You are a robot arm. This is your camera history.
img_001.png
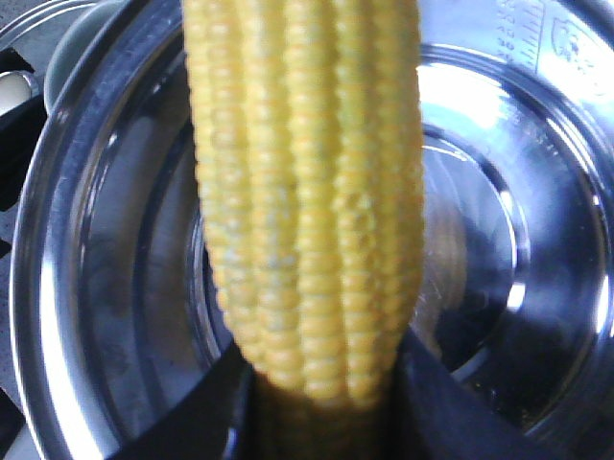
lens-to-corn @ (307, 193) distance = 0.074 m
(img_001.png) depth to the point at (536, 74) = 0.175 m
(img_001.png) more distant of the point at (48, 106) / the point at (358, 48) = the point at (48, 106)
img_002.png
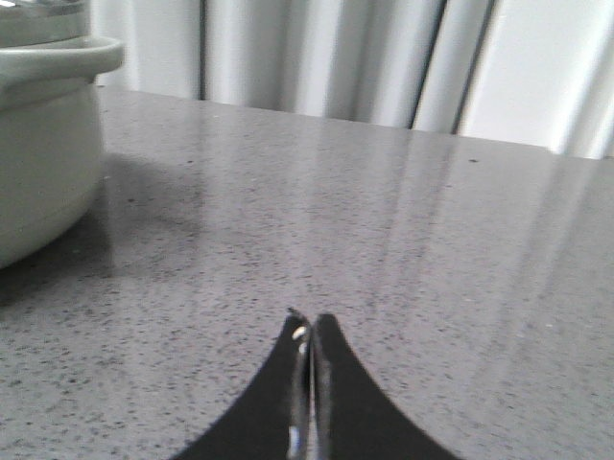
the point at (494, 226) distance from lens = 0.393 m
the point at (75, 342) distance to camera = 0.220 m
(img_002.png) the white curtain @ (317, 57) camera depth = 0.632 m
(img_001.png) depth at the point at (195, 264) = 0.232 m
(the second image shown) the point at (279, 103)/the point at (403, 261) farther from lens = the point at (279, 103)
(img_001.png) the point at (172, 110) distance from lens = 0.207 m
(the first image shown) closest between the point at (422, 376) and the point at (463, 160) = the point at (422, 376)
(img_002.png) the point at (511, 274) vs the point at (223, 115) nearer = the point at (511, 274)
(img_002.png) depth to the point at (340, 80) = 0.643 m
